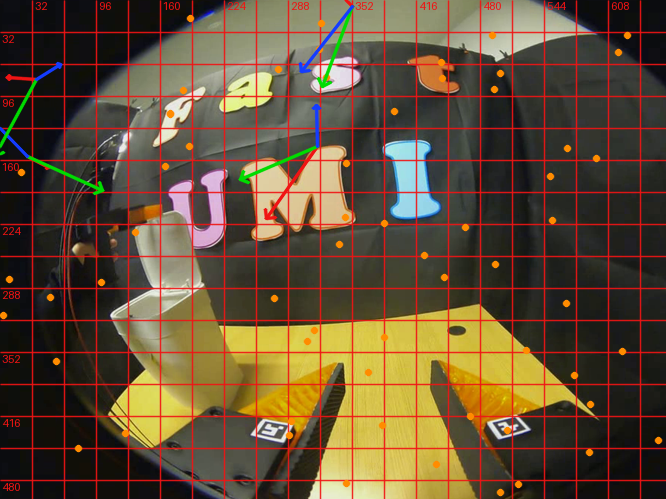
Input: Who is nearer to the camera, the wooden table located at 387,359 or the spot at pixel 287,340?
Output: wooden table located at 387,359
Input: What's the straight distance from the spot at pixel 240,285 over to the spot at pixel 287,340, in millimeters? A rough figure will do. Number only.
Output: 295
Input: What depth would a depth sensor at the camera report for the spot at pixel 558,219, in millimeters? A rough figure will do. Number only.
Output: 572
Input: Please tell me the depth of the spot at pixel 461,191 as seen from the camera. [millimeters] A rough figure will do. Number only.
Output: 702
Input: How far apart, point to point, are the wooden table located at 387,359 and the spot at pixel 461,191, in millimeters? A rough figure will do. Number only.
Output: 628
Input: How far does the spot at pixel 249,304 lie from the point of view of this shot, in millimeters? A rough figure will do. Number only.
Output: 821
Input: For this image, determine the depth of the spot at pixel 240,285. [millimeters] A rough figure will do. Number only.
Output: 814
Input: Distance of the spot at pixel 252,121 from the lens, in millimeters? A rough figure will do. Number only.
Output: 763
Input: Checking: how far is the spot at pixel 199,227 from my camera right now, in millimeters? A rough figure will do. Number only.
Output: 807
